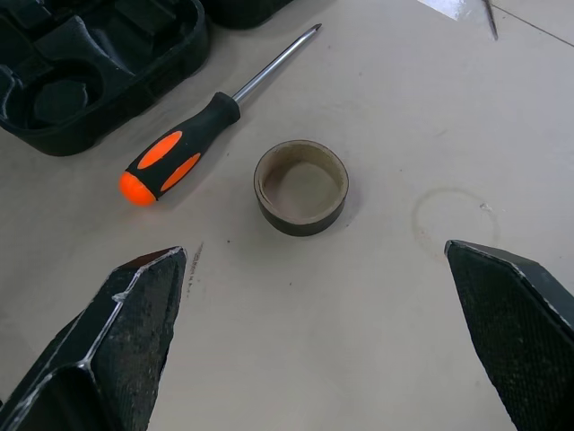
the screwdriver handle how wide
Report lengths in cm. Tell me briefly.
About 2.3 cm.
What is the real-world size of the screwdriver handle at its longest (cm)? Tell me briefly.
Maybe 8.6 cm.
